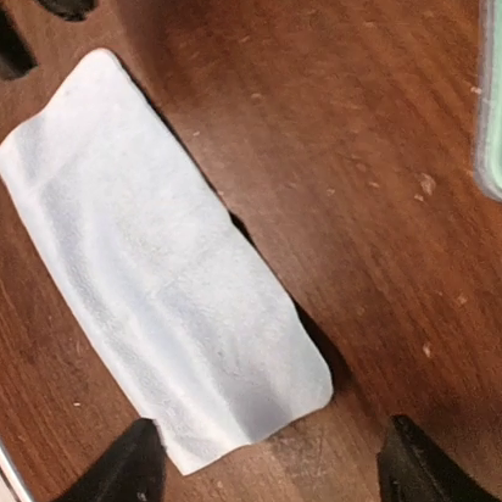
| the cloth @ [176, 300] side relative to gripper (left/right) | left |
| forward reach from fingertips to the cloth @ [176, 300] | 4.1 centimetres |
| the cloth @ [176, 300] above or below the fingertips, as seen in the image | above |
